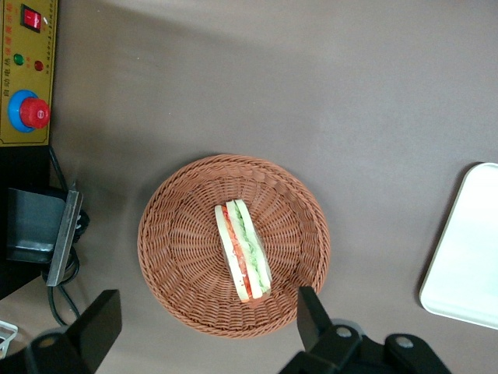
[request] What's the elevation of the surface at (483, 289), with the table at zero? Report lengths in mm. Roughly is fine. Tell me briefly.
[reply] It's 0mm up.
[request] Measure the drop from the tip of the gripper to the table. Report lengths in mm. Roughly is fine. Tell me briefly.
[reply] I'd estimate 336mm.
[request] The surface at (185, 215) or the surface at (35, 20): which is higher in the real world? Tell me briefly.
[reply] It's the surface at (35, 20).
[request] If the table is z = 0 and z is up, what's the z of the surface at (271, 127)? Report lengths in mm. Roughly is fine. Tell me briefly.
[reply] Its height is 0mm.
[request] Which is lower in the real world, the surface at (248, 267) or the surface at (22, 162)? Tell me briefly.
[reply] The surface at (22, 162) is lower.
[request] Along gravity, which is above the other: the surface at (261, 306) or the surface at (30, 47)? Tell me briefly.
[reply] It's the surface at (30, 47).
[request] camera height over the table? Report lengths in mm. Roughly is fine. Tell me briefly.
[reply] The camera is at 487mm.
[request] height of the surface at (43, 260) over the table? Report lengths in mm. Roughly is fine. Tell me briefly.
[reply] Its height is 69mm.
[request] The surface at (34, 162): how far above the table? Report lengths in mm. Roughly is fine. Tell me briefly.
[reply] It's 37mm up.
